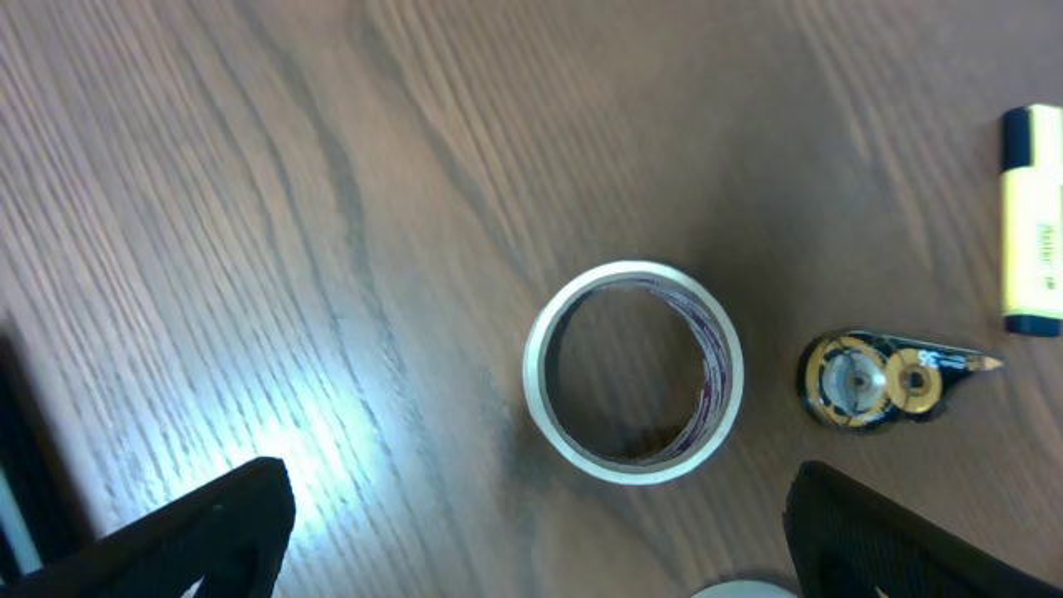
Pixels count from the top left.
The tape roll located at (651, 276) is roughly 90 mm across.
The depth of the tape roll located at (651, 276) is 234 mm.
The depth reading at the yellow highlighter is 267 mm.
